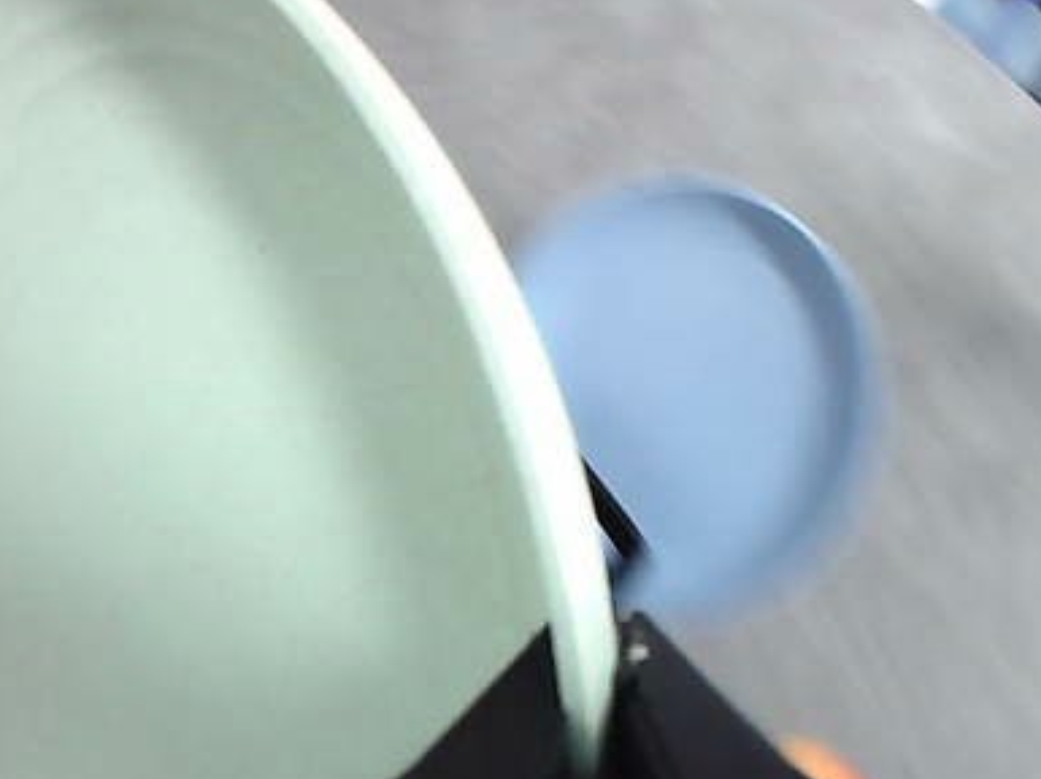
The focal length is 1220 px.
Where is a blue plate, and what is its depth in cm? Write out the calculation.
Pixel: (701, 325)
Opposite edges: (655, 175), (782, 584)
Size in the image = √((782 - 655)² + (584 - 175)²) = 428 px
Real size ≈ 18.6 cm
Depth = focal length · real size / size in the image = 1220 · 18.6 / 428 = 53.0 cm
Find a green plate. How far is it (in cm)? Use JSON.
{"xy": [160, 485], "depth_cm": 18.6}
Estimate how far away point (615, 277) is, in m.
0.57
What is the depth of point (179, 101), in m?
0.17
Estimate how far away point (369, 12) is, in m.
0.80
